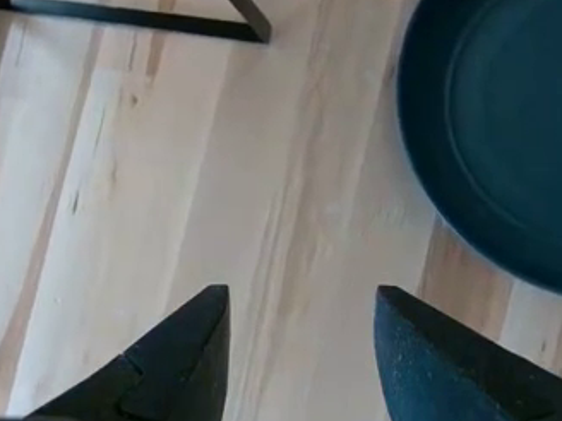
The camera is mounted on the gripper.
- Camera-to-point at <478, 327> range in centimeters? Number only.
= 28.6
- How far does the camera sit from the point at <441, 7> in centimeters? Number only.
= 27.9
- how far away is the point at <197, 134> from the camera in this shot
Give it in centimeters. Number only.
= 33.0
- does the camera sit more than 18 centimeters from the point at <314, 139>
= Yes.
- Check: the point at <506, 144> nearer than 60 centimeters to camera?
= Yes.
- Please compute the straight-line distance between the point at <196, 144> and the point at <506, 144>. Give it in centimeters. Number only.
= 17.0
